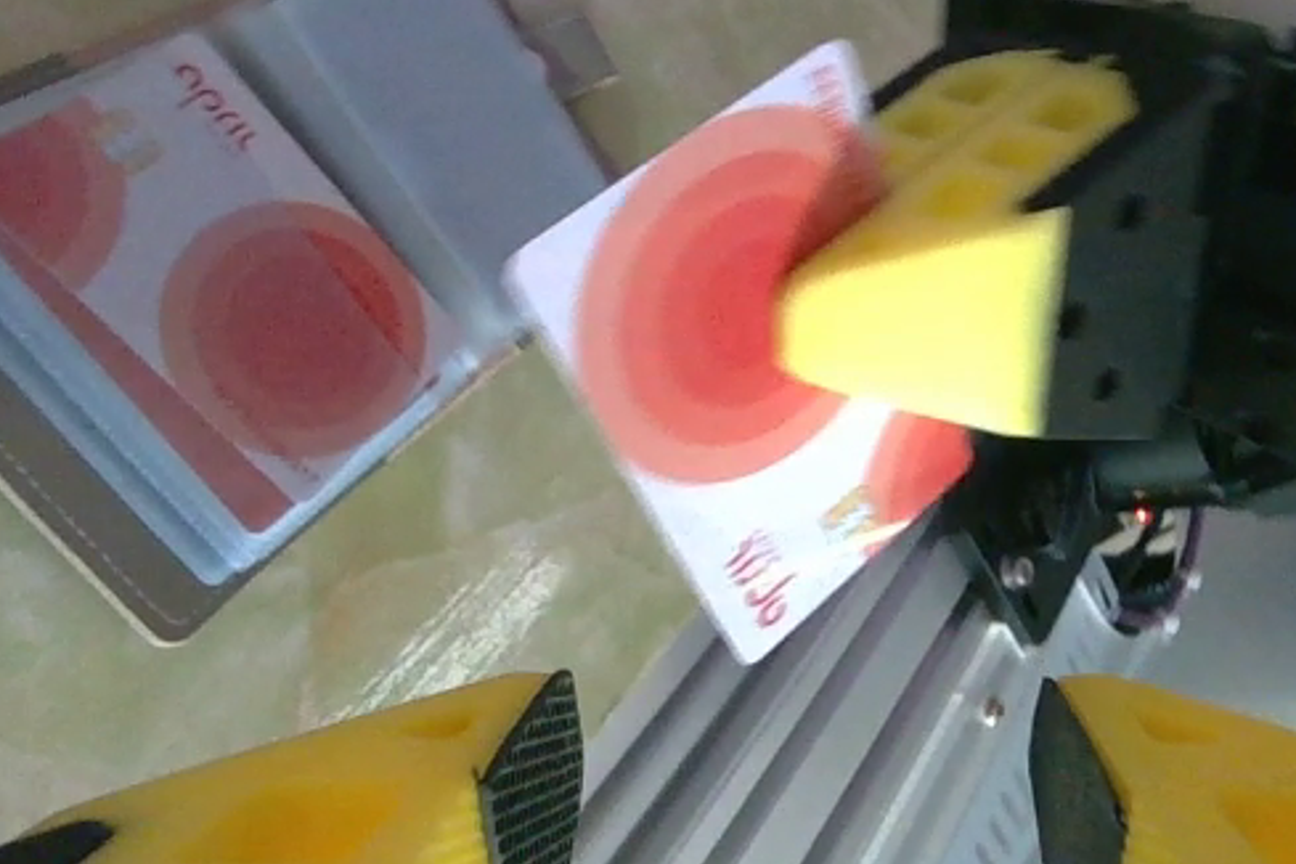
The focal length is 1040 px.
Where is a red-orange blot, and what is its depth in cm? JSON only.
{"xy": [706, 332], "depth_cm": 14.1}
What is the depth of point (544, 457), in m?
0.267
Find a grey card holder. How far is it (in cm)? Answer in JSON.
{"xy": [451, 99], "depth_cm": 25.4}
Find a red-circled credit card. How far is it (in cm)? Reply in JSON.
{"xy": [197, 266], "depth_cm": 20.5}
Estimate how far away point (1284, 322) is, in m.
0.171
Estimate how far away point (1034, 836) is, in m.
0.384
